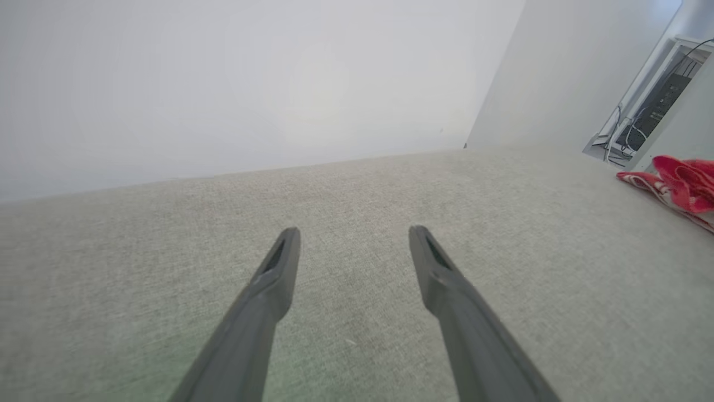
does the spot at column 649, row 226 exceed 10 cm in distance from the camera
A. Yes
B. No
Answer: A
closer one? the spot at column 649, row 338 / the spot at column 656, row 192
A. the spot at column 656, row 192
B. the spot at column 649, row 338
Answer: B
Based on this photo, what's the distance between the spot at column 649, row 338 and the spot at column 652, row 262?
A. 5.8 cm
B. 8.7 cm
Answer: B
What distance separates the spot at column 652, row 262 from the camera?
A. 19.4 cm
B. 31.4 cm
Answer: A
